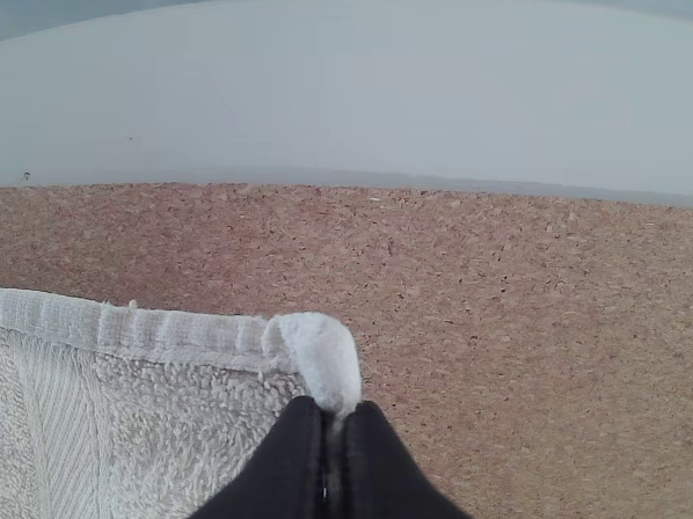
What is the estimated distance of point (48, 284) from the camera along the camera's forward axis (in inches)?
6.16

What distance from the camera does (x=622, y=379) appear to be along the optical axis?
134 millimetres

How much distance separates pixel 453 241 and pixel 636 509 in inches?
3.18

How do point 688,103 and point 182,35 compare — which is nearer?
point 688,103

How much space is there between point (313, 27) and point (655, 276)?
10.8 cm

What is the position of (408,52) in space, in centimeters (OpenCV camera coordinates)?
(1.6, -5.3, 15.5)

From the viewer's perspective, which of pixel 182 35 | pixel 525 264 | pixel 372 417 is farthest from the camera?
pixel 182 35

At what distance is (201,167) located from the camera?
159 millimetres

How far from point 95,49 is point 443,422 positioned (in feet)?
0.472

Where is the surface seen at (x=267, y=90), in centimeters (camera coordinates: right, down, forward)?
(-2.1, -4.4, 15.9)

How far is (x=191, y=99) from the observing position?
0.162 meters

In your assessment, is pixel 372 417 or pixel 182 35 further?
pixel 182 35

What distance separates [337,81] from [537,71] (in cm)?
5.1

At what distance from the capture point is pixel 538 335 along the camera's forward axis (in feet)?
0.453

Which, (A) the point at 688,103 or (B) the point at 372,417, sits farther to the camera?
(A) the point at 688,103

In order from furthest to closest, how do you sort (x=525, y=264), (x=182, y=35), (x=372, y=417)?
(x=182, y=35) > (x=525, y=264) > (x=372, y=417)

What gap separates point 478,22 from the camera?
15.4 cm

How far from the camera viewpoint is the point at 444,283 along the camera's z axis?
0.468 feet

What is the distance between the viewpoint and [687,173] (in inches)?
5.53

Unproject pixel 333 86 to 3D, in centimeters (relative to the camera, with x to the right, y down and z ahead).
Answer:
(-0.3, -4.4, 15.7)

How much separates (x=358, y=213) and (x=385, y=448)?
8.2 cm

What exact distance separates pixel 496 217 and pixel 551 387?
41mm

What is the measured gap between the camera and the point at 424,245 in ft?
0.475
